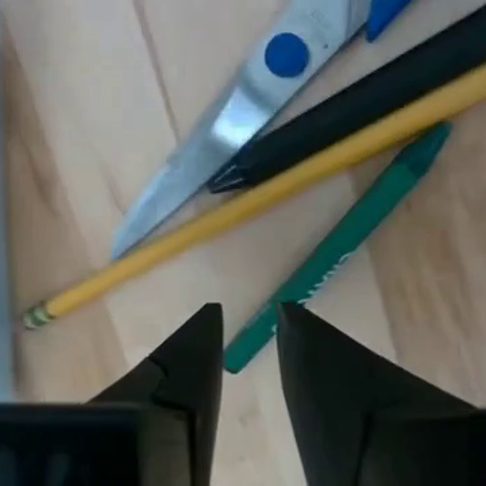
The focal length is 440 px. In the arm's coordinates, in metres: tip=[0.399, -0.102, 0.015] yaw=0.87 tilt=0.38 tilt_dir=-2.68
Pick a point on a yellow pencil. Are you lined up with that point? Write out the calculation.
Yellow pencil: pixel (317, 162)
Spot straight below the gripper: (272, 298)
Gap right in the picture ≈ 0.013 m
Gap up in the picture ≈ 0.039 m
Picture right, in the arm's axes = (cos(yaw), sin(yaw)) = (cos(0.87), sin(0.87)) = (0.645, 0.764)
Picture up, in the arm's axes = (-sin(yaw), cos(yaw)) = (-0.764, 0.645)
Move = gap right × picture right + gap up × picture up = 0.013 × (0.645, 0.764) + 0.039 × (-0.764, 0.645) = (-0.021, 0.035) m
Target = tip + move = (0.399, -0.102) + (-0.021, 0.035) = (0.378, -0.067) m
Length of the move = √((-0.021)² + 0.035²) = 0.041 m
Lined up (within 0.02 m)? 0.041 ≥ 0.02, so no
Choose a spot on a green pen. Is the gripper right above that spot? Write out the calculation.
Green pen: pixel (344, 243)
Spot straight below the gripper: (272, 298)
Gap right in the picture ≈ 0.020 m
Gap up in the picture ≈ 0.018 m
Picture right, in the arm's axes = (cos(yaw), sin(yaw)) = (cos(0.87), sin(0.87)) = (0.645, 0.764)
Picture up, in the arm's axes = (-sin(yaw), cos(yaw)) = (-0.764, 0.645)
Move = gap right × picture right + gap up × picture up = 0.020 × (0.645, 0.764) + 0.018 × (-0.764, 0.645) = (-0.001, 0.027) m
Target = tip + move = (0.399, -0.102) + (-0.001, 0.027) = (0.398, -0.075) m
Length of the move = √((-0.001)² + 0.027²) = 0.027 m
Lined up (within 0.02 m)? 0.027 ≥ 0.02, so no
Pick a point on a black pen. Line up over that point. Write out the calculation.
Black pen: pixel (398, 95)
Spot straight below the gripper: (272, 298)
Gap right in the picture ≈ 0.031 m
Gap up in the picture ≈ 0.055 m
Picture right, in the arm's axes = (cos(yaw), sin(yaw)) = (cos(0.87), sin(0.87)) = (0.645, 0.764)
Picture up, in the arm's axes = (-sin(yaw), cos(yaw)) = (-0.764, 0.645)
Move = gap right × picture right + gap up × picture up = 0.031 × (0.645, 0.764) + 0.055 × (-0.764, 0.645) = (-0.022, 0.059) m
Target = tip + move = (0.399, -0.102) + (-0.022, 0.059) = (0.377, -0.043) m
Length of the move = √((-0.022)² + 0.059²) = 0.063 m
Lined up before moving (within 0.02 m)? 0.063 ≥ 0.02, so no
